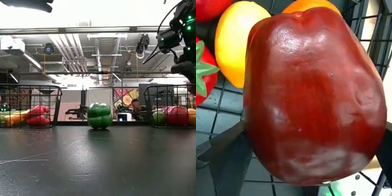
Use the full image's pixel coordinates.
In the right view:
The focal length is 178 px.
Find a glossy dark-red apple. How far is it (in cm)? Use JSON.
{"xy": [314, 93], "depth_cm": 7.2}
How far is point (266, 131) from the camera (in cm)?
7.6
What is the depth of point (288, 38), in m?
0.072
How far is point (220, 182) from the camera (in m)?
0.066
